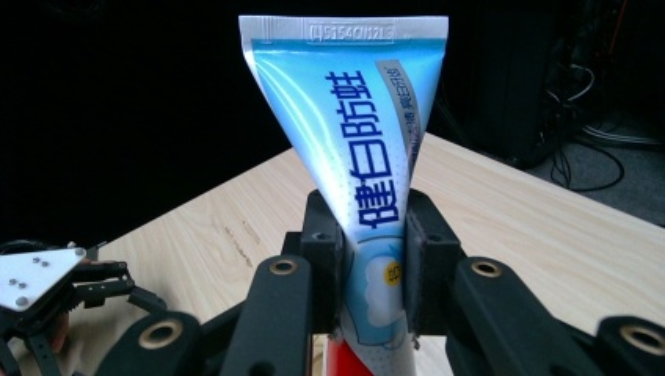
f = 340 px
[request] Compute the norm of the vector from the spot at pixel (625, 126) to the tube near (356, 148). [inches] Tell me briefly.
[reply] Looks like 71.4 inches.
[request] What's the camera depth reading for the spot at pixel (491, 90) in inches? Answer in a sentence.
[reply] Its depth is about 50.1 inches.
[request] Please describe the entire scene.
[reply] In the foreground, the black jaws of a gripper grasp an upright blue and white tube printed with dark blue Chinese characters, with a red area near its lower end. Behind it is a light wood-grain tabletop, with part of another black and white mechanical device at the left. The background is largely dark, and several cables are visible at the upper right.
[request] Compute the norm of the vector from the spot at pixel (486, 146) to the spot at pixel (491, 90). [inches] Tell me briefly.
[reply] Somewhere around 9.7 inches.
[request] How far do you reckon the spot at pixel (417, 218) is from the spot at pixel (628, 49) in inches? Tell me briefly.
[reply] Roughly 70.4 inches.
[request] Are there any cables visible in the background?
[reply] Yes, there are.
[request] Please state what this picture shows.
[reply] A black robotic gripper holds a blue and white tube with Chinese lettering above a light wood-grain table.
